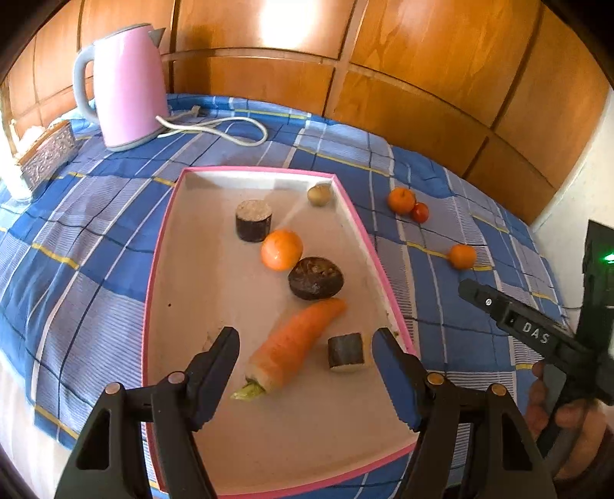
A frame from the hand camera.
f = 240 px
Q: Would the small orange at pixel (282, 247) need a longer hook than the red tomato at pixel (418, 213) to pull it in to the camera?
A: no
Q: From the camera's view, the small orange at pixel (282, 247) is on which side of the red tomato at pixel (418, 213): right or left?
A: left
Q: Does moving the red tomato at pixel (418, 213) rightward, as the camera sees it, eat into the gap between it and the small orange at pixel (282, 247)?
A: no
